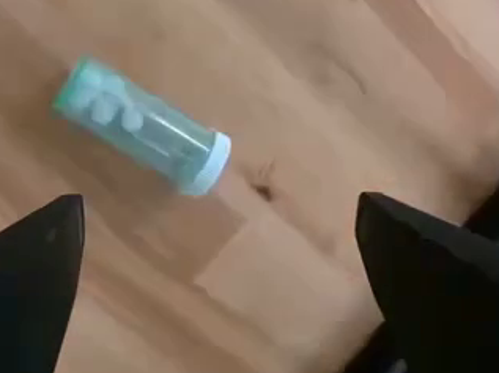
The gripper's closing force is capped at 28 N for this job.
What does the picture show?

A translucent blue-green container with a white cap lies on a wooden surface, with dark gripper fingers at the sides.

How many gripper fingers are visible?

Two

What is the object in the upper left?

It is a small translucent bottle with a pale cap.

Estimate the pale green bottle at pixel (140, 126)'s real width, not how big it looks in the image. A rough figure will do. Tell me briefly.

Something like 2 centimetres.

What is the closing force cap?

28 N

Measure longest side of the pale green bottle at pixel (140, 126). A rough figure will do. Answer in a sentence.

It's 6 centimetres long.

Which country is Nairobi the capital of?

Kenya

